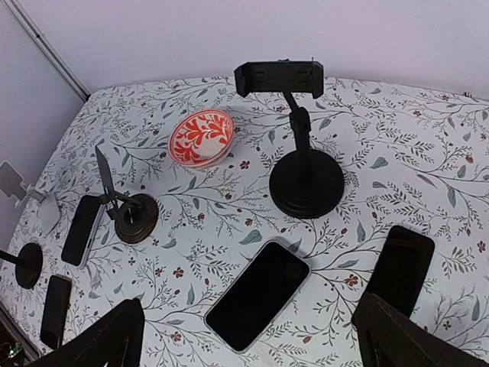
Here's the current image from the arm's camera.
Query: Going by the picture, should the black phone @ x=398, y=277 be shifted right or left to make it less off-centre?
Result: left
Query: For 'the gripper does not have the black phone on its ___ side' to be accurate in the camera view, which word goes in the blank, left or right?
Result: left
